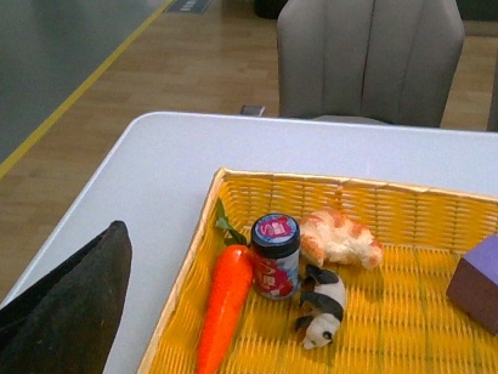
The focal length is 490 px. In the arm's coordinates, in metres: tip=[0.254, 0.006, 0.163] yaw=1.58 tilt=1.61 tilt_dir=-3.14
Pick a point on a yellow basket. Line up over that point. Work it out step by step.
Yellow basket: pixel (181, 292)
Spot straight below the gripper: below the image
Offset right in the image ≈ -0.083 m
Offset up in the image ≈ 0.235 m
Image right, in the arm's axes = (cos(yaw), sin(yaw)) = (cos(1.58), sin(1.58)) = (-0.009, 1.000)
Image up, in the arm's axes = (-sin(yaw), cos(yaw)) = (-1.000, -0.009)
Move = offset right × image right + offset up × image up = -0.083 × (-0.009, 1.000) + 0.235 × (-1.000, -0.009) = (-0.234, -0.085) m
Target = tip + move = (0.254, 0.006) + (-0.234, -0.085) = (0.020, -0.079) m
Distance to move = √((-0.234)² + (-0.085)²) = 0.249 m
Lined up before the move (within 0.02 m)? 0.249 ≥ 0.02, so no
